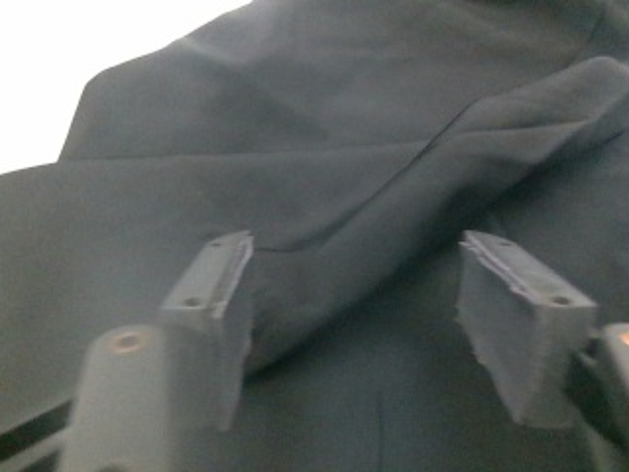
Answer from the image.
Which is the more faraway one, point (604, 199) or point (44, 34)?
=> point (44, 34)
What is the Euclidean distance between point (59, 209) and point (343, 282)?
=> about 12.6 cm
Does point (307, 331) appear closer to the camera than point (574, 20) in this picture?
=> yes
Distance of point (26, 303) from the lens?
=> about 16.9 cm
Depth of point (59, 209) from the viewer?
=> about 18.3 cm
